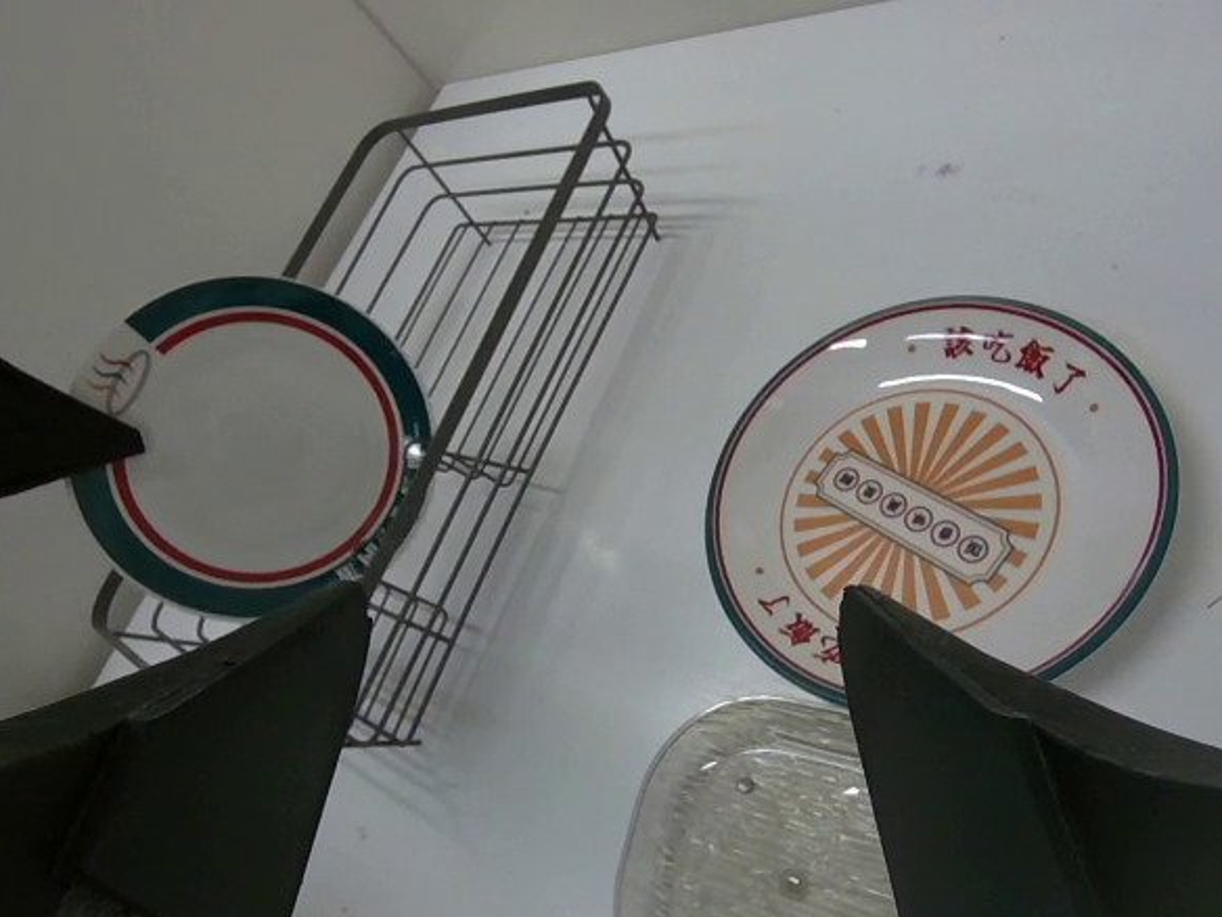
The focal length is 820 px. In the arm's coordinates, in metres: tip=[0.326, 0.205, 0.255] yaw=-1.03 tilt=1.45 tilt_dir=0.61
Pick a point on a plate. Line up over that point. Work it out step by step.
Plate: at (963, 455)
Where the gripper would land: (939, 817)
Gap right in the picture ≈ 0.043 m
Gap up in the picture ≈ 0.151 m
Picture right, in the arm's axes = (cos(yaw), sin(yaw)) = (cos(-1.03), sin(-1.03)) = (0.515, -0.857)
Picture up, in the arm's axes = (-sin(yaw), cos(yaw)) = (0.857, 0.515)
Move = gap right × picture right + gap up × picture up = 0.043 × (0.515, -0.857) + 0.151 × (0.857, 0.515) = (0.152, 0.041) m
Goal = tip + move = (0.326, 0.205) + (0.152, 0.041) = (0.478, 0.246) m
Distance to move = √(0.152² + 0.041²) = 0.157 m
Lined up before the move (within 0.02 m)? 0.157 ≥ 0.02, so no
